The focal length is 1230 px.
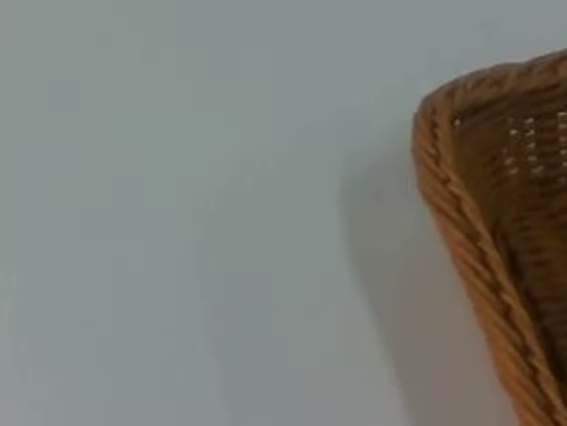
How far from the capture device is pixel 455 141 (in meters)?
0.457

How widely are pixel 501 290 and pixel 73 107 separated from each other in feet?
0.759

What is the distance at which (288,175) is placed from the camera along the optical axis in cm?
52.6

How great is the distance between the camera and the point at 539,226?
1.624 feet

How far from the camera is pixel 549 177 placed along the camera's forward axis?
494 mm

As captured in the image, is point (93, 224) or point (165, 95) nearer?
point (93, 224)

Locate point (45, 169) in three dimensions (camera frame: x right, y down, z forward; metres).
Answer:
(-0.104, -0.019, 0.530)

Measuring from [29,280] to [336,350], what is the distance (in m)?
0.127

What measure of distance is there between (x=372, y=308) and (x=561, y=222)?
0.083 meters

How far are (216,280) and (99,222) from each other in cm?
5.8

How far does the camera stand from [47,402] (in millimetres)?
455

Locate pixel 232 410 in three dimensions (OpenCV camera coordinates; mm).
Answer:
(-19, 73, 453)

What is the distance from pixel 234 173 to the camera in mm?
527

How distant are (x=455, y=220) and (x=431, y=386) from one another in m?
0.069

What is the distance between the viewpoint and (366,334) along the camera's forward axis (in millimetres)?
474

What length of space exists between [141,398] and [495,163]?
0.534ft

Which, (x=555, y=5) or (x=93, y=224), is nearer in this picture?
(x=93, y=224)

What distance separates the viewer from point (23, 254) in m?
0.500

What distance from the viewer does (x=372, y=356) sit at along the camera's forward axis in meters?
0.468

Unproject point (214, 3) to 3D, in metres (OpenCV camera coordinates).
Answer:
(-0.034, -0.103, 0.599)
